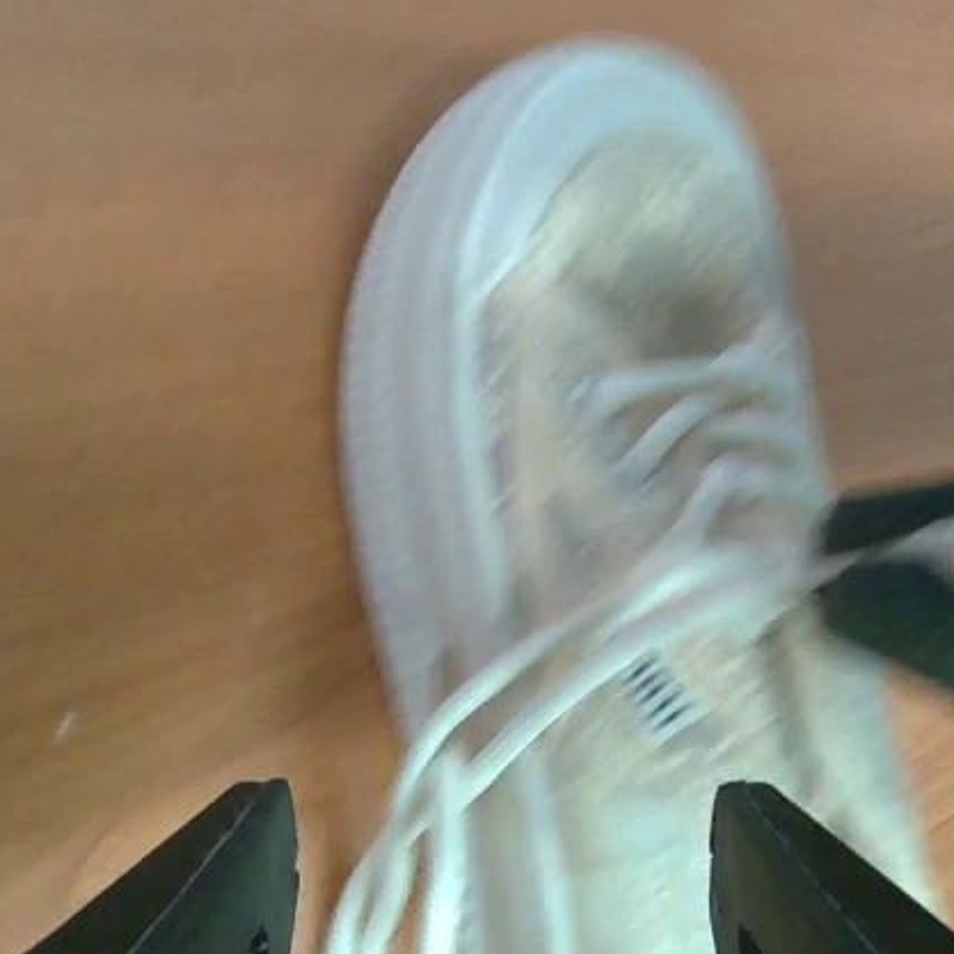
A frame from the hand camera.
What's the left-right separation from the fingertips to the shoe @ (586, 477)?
Looks like 1.4cm to the right.

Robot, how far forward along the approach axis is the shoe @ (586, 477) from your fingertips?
7.5cm ahead.

